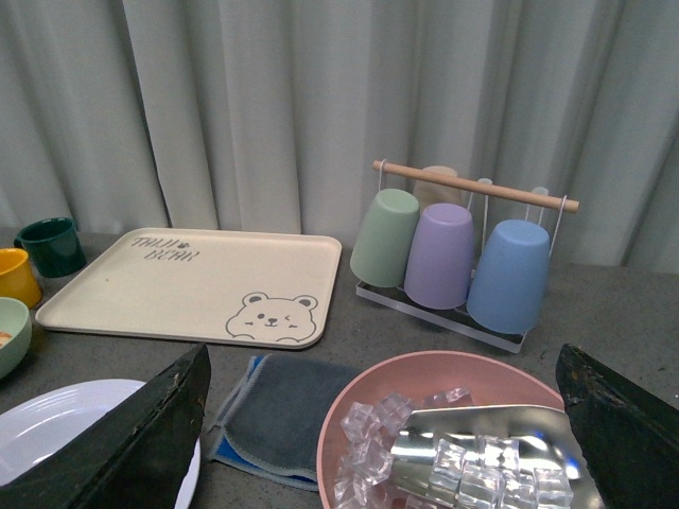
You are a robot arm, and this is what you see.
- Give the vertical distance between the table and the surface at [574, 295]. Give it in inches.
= 0.0
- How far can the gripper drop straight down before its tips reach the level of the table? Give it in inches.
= 10.9
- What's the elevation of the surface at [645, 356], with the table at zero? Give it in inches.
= 0.0
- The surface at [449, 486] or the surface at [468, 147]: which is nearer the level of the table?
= surface at [449, 486]
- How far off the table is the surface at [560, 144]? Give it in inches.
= 7.6
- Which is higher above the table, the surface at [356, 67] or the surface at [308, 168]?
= surface at [356, 67]
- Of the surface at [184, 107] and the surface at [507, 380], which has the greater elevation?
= surface at [184, 107]
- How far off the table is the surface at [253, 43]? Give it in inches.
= 12.5
